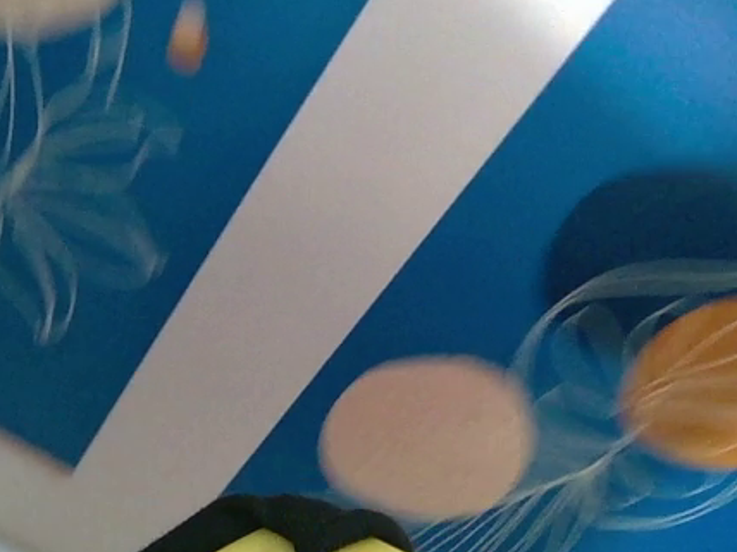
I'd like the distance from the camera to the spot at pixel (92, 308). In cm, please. 53.0 cm
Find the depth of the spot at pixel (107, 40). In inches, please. 17.6 in
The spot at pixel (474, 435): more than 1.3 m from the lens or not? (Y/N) N
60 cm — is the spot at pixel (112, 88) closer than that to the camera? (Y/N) Y
